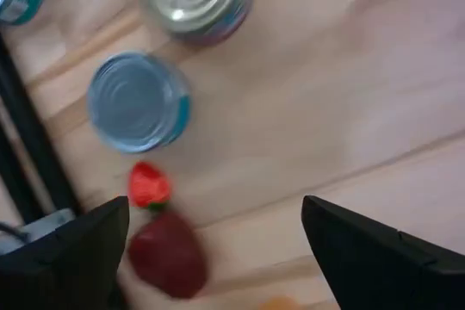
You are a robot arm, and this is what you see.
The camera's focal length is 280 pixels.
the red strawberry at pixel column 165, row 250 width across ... 3 inches.
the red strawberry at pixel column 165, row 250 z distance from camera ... 9 inches.
